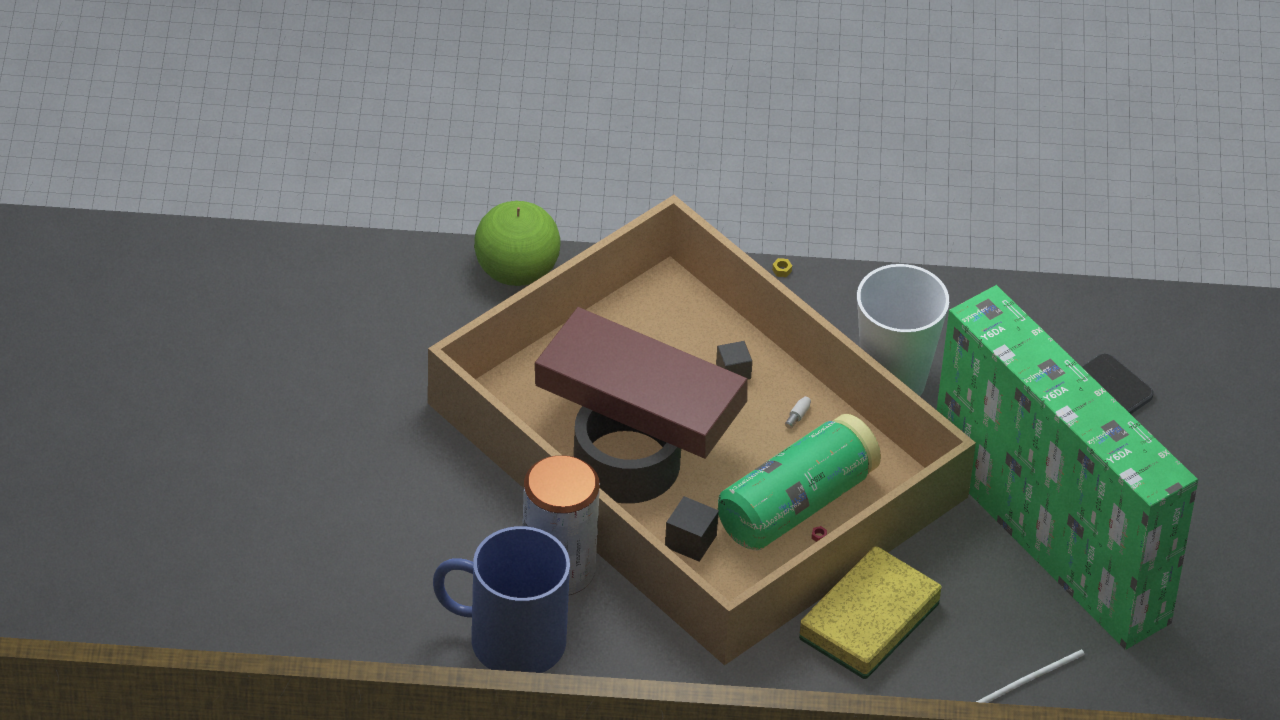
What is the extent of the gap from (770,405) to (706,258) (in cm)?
16.4

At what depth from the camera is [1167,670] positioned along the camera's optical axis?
4458 mm

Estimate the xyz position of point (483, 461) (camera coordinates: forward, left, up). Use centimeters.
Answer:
(458.9, 14.1, -9.2)

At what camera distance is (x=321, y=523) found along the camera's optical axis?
4532mm

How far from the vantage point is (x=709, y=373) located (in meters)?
4.550

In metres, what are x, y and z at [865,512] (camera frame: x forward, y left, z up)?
(4.468, -0.198, -0.134)

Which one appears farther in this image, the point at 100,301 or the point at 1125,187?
the point at 1125,187

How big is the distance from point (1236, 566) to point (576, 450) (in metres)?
0.600

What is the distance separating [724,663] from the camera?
14.567ft

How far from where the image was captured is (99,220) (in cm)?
477.0

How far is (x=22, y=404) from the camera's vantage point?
181.60 inches

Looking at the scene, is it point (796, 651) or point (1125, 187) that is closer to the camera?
point (796, 651)

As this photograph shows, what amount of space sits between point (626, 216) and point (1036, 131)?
498 mm

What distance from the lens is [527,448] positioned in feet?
14.846

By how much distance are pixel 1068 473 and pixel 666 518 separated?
37.5cm

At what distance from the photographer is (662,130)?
5.849m

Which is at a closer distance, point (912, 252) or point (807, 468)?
point (807, 468)

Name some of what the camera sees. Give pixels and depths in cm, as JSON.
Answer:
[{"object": "jar", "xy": [798, 482], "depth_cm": 450.6}, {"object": "can", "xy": [566, 511], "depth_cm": 439.7}]
